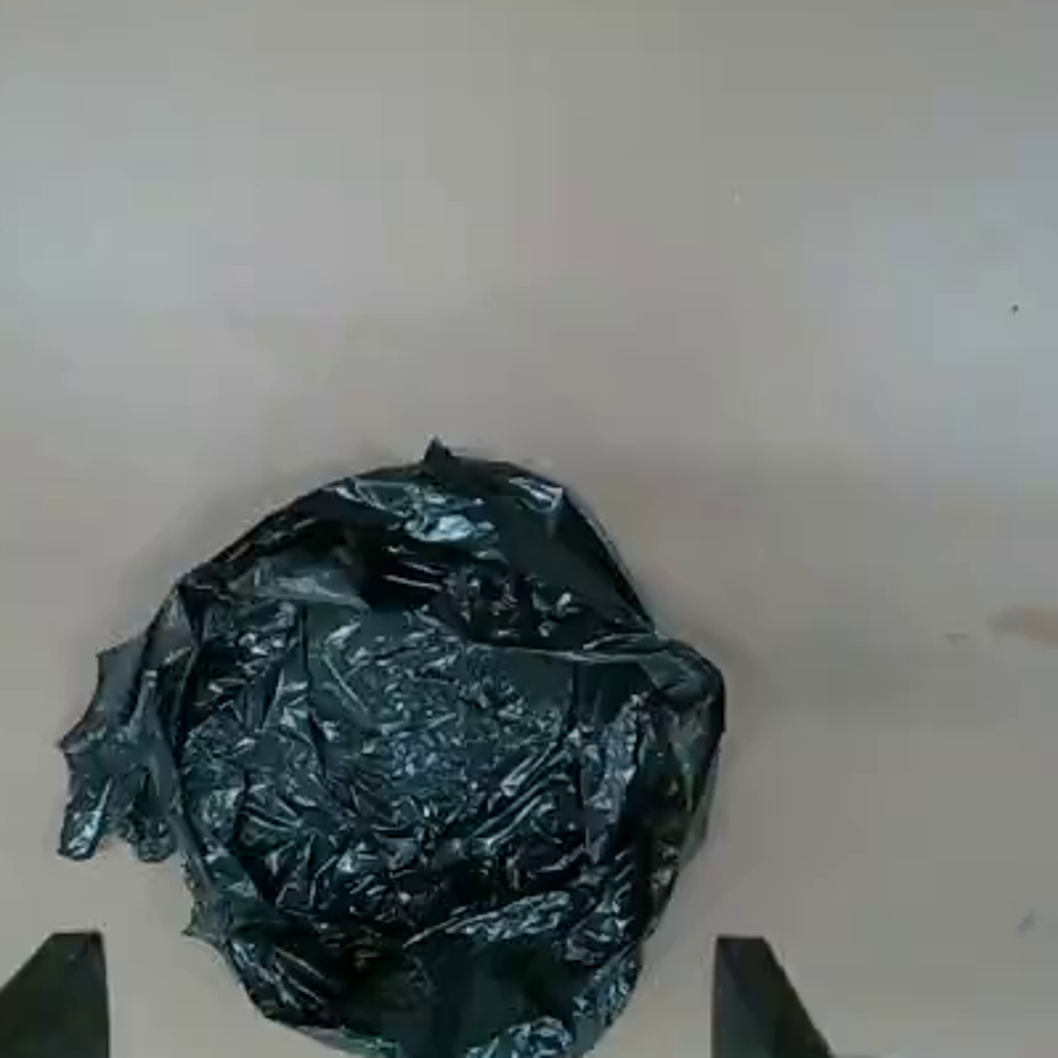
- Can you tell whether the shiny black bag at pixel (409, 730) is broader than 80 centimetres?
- no
